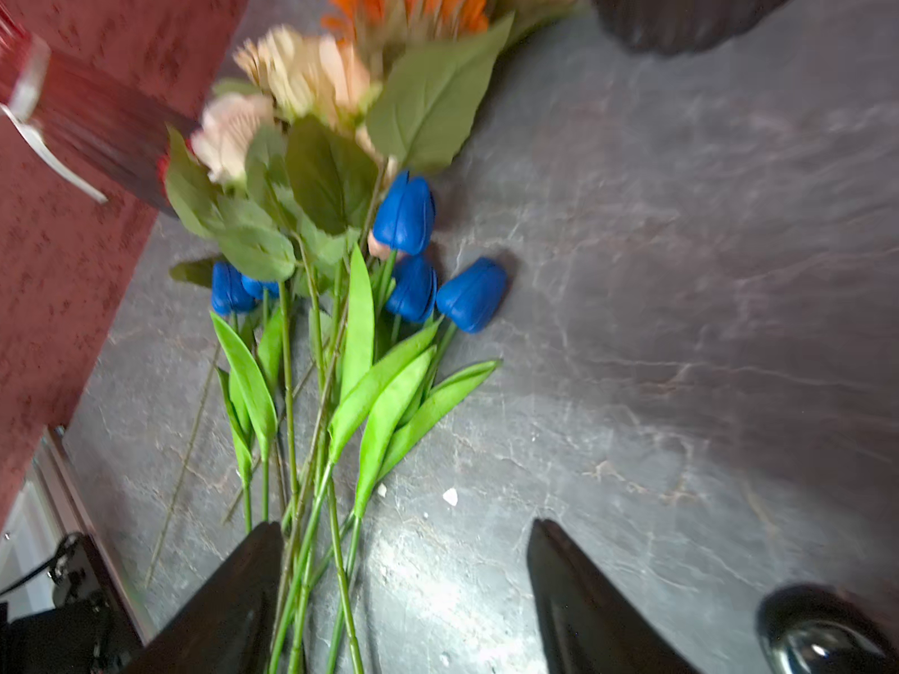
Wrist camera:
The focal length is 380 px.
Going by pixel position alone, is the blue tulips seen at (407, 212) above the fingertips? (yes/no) Yes.
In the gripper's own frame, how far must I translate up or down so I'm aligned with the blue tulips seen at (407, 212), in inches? 1.9 inches up.
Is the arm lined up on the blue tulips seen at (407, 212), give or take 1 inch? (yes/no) No.
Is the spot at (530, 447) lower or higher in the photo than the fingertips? Higher.
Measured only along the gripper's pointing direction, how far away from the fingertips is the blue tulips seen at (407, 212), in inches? 5.9 inches.
